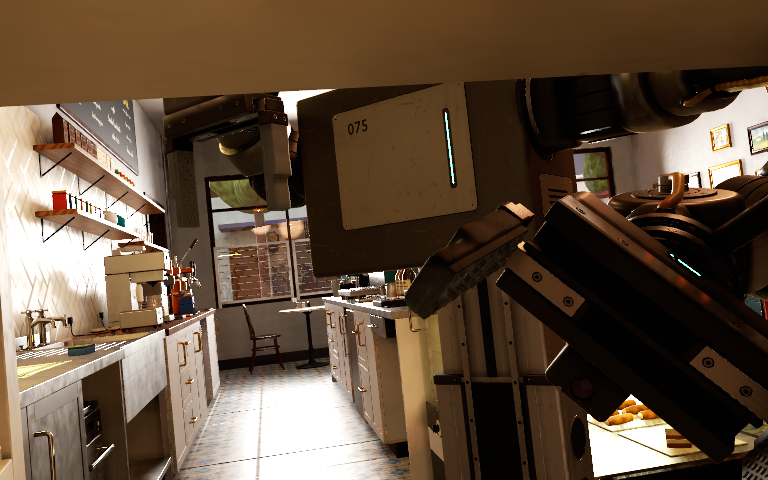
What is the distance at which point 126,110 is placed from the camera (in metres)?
6.577

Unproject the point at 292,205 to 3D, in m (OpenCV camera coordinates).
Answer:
(-0.149, -0.056, 1.086)

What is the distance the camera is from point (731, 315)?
10.29 inches

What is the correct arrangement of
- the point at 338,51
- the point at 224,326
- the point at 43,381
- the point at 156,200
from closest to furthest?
the point at 338,51
the point at 43,381
the point at 156,200
the point at 224,326

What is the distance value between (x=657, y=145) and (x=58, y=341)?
28.587ft

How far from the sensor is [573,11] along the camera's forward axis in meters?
0.204

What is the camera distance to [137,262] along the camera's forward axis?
4.594 metres

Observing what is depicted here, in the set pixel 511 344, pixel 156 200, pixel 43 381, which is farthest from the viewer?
pixel 156 200

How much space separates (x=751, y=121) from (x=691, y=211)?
8.816 meters

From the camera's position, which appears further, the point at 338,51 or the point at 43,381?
the point at 43,381

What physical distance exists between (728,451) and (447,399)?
84.6 centimetres

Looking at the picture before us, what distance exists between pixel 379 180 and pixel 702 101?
0.412 m

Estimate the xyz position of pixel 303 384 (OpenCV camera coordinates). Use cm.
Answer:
(-86.1, 154.6, 715.1)

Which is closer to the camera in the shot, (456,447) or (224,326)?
(456,447)

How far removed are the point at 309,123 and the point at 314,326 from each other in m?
8.646

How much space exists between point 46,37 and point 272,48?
0.207 ft

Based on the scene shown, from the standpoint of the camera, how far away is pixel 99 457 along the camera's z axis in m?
2.256

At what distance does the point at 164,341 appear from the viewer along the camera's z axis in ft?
12.388

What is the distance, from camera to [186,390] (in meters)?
4.454

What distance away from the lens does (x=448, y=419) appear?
42.58 inches

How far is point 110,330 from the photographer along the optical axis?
14.085 ft

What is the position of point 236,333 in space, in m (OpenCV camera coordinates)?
(-2.048, 1.298, 9.280)
